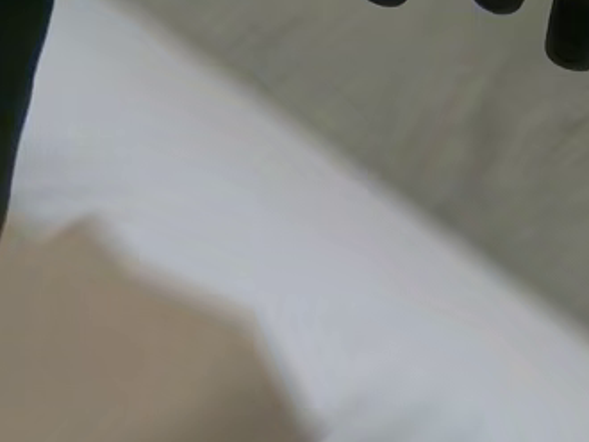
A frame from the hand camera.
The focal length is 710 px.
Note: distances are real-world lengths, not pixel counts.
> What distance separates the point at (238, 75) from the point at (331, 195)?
That's roughly 23.7 centimetres.
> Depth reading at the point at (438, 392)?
Around 44.8 centimetres.
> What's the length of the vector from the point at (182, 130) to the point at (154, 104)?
It's about 4.1 centimetres.
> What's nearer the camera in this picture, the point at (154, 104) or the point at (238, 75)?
That's the point at (154, 104).
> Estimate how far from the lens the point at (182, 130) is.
About 63.0 centimetres.
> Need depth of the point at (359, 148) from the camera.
The point at (359, 148) sits about 72.3 centimetres away.
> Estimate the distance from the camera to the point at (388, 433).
40.2 centimetres or so.
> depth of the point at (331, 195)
Approximately 64.5 centimetres.
